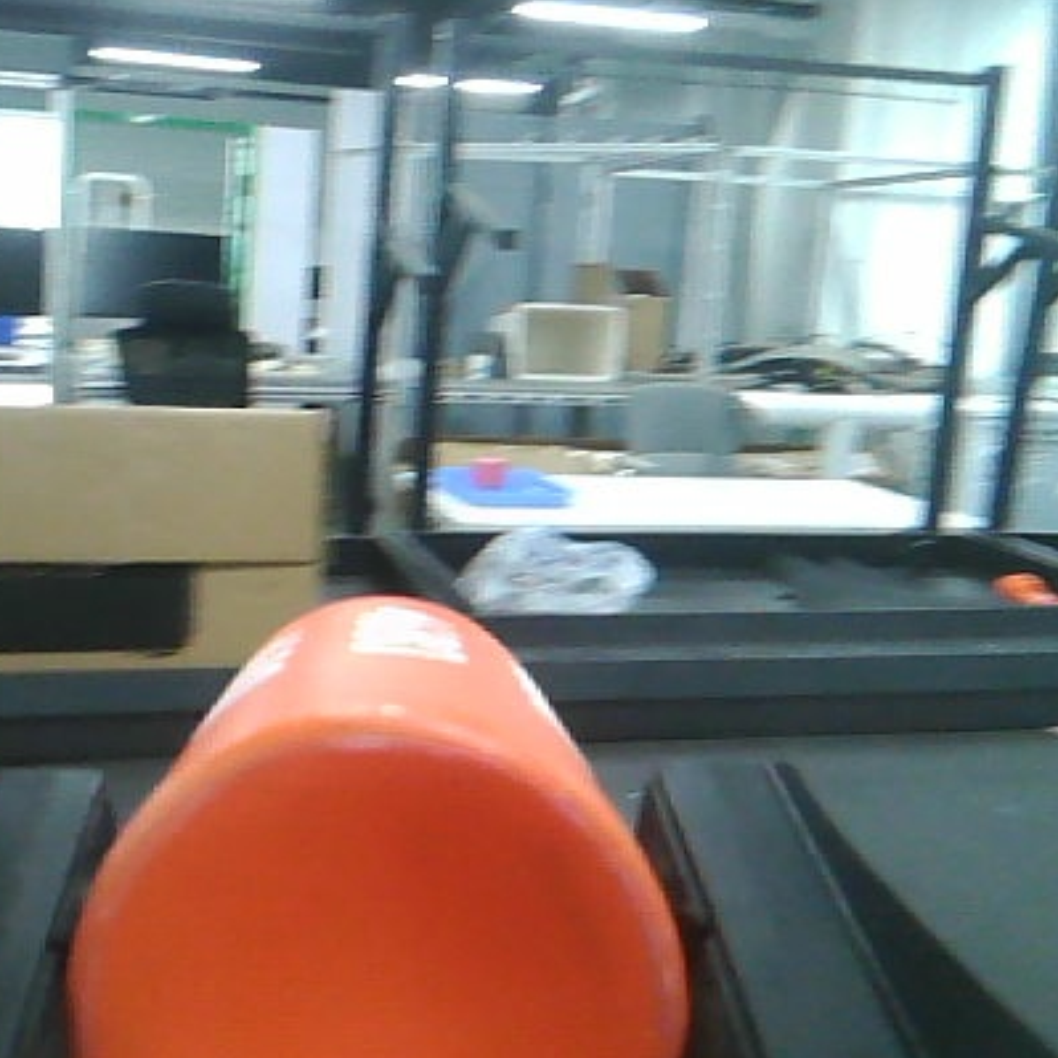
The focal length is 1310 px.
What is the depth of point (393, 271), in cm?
196.1
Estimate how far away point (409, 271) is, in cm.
179.4
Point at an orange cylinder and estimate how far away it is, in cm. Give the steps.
Location: (383, 961)
Endpoints: (94, 882), (656, 882)
Span in pixels = 656 - 94 = 562 px
Actual span ~ 4.1 cm
Distance = focal length * actual span / span in pixels = 1310 * 4.1 / 562 = 9.6 cm
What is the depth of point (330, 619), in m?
0.152
